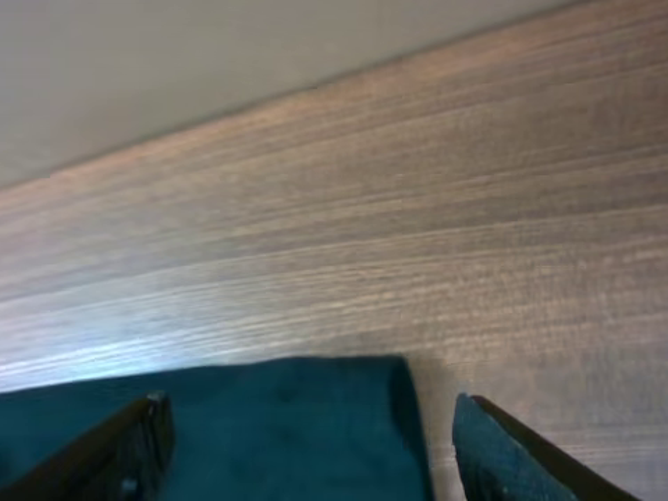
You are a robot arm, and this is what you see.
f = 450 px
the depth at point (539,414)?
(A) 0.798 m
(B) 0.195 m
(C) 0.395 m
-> B
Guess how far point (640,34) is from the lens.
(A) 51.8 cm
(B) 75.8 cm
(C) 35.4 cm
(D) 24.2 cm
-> D
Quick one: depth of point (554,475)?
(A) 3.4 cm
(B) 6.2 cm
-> B
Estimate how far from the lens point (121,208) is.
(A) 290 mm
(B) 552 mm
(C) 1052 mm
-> A
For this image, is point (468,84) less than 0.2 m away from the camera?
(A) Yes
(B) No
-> B
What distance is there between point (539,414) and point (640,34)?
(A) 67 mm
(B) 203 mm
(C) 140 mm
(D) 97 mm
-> B
